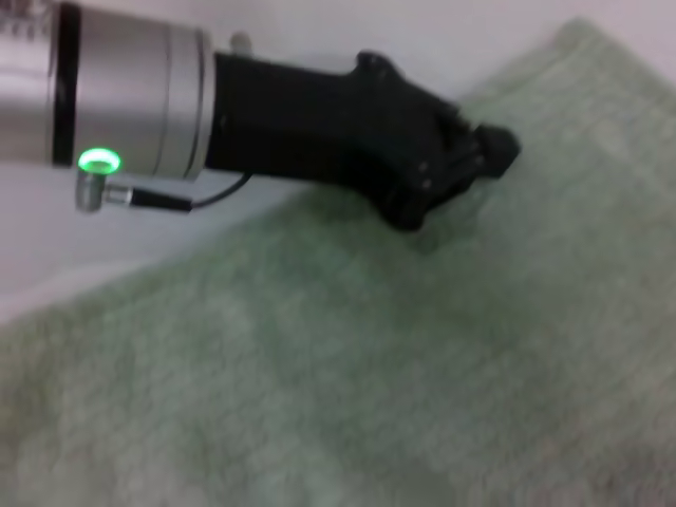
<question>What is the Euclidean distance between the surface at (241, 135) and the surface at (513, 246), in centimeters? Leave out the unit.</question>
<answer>13.6</answer>
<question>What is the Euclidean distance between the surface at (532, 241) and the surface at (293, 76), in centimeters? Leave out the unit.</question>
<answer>13.3</answer>
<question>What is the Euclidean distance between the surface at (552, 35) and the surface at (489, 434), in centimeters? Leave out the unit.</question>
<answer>22.5</answer>
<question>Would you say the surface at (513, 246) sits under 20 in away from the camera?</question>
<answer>Yes</answer>
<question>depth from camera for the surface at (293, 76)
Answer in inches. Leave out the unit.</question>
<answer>9.6</answer>
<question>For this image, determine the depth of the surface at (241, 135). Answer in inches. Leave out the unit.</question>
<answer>9.2</answer>
